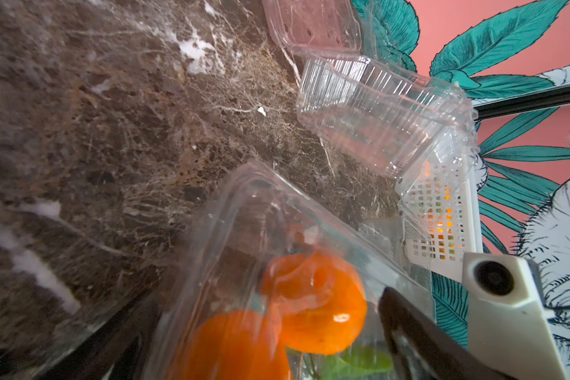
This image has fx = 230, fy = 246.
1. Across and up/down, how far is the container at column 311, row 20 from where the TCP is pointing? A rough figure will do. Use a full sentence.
Getting the TCP in line with the container at column 311, row 20 takes 5 centimeters right and 11 centimeters up.
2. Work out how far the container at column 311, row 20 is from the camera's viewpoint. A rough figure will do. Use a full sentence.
Measured from the camera, the container at column 311, row 20 is 26 centimeters away.
